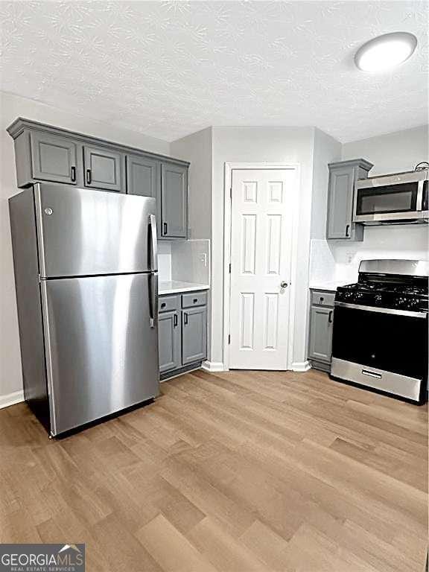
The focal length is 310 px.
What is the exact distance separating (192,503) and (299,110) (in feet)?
10.0

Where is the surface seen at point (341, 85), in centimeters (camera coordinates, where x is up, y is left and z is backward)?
(150, -95, -233)

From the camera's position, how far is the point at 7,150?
2.49m

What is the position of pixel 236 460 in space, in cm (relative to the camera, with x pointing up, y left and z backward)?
(-110, -14, -197)

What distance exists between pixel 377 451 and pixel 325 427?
38cm

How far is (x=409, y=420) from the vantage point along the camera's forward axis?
2.46 metres

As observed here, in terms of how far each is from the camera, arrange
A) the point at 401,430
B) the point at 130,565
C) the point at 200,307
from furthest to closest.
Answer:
the point at 200,307
the point at 401,430
the point at 130,565

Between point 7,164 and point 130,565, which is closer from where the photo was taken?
point 130,565

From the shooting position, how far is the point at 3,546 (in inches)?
54.1

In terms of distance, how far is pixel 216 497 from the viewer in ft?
5.50

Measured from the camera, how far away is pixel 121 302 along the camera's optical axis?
2.36 m

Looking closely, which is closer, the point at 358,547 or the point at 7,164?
the point at 358,547

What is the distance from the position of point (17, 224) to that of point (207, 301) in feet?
6.12

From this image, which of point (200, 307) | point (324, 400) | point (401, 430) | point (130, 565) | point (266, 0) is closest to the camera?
point (130, 565)

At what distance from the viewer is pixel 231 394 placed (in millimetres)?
2863

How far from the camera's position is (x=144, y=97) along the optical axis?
255cm

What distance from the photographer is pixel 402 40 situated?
179 cm

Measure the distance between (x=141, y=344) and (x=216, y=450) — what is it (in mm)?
984

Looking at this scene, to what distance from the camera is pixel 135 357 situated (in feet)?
8.20

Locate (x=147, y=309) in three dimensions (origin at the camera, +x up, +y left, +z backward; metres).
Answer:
(-0.19, 0.54, -2.55)

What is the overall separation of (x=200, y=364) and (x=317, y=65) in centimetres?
288

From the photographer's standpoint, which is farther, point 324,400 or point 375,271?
point 375,271

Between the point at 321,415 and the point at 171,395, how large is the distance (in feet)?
4.27
